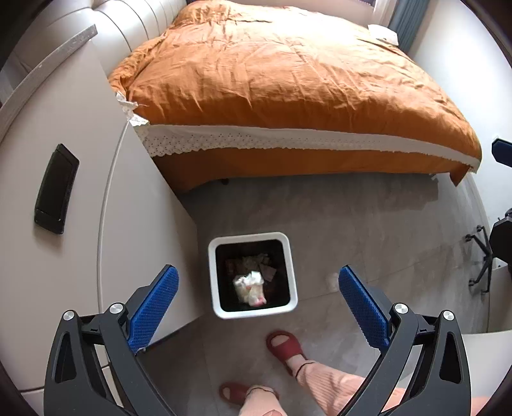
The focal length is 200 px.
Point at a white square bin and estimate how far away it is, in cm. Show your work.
Position in the image: (223, 249)
Opposite edges: (210, 279), (293, 271)
Size in pixels = sqrt((293 - 210)^2 + (279 - 271)^2) = 83 px
Actual size ≈ 20.7 cm
Depth = focal length * actual size / size in pixels = 200 * 20.7 / 83 = 49.9 cm
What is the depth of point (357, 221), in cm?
84.5
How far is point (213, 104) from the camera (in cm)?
40.3
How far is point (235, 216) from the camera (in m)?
0.831
